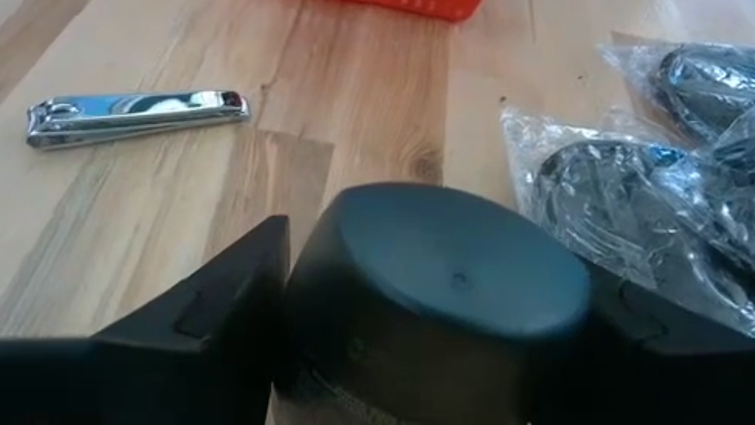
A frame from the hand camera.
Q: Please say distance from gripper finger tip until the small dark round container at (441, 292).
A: I estimate 4.4 centimeters.
